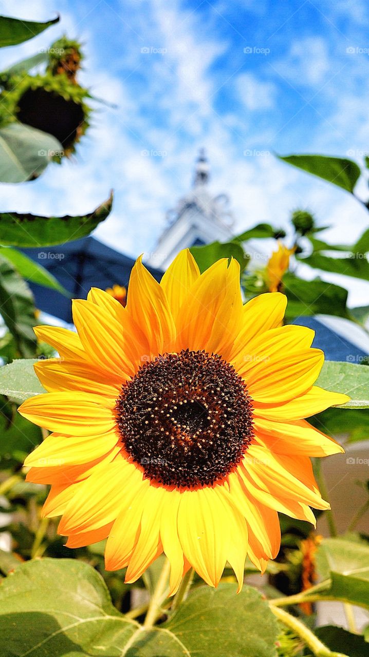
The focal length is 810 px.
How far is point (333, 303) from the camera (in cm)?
66.6
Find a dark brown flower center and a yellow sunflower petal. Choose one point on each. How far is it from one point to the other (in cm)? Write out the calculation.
Dark brown flower center: pixel (185, 419), depth: about 44.9 cm
Yellow sunflower petal: pixel (171, 539), depth: about 41.0 cm
Difference across the image: about 5.7 cm
Depth difference = 44.9 - 41.0 = 3.9 cm
Total distance = sqrt(difference across the image^2 + depth difference^2) = sqrt(5.7^2 + 3.9^2) = 6.9 cm
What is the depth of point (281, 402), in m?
0.43
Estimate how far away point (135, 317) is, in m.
0.44
